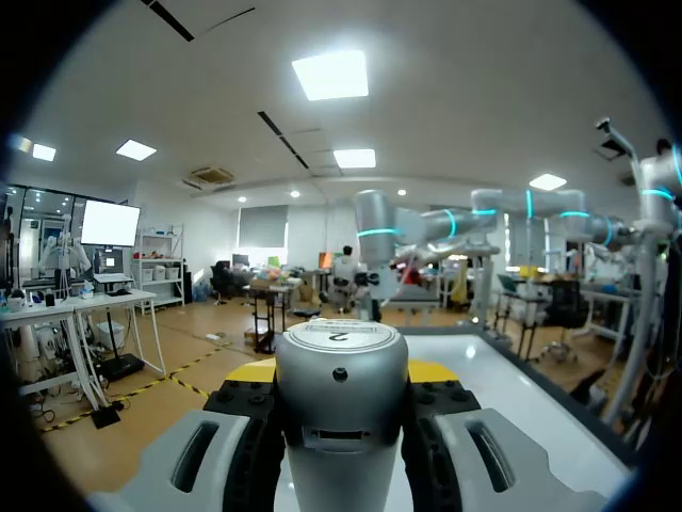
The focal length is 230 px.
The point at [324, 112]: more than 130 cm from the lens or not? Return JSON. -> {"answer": true}
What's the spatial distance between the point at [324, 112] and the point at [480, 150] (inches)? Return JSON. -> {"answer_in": 87.7}
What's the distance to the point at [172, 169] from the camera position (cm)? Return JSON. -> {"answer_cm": 282.8}
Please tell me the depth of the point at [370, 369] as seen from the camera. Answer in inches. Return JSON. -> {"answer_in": 2.8}
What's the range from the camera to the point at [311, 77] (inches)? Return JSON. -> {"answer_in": 55.6}
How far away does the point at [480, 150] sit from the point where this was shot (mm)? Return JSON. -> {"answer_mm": 2557}
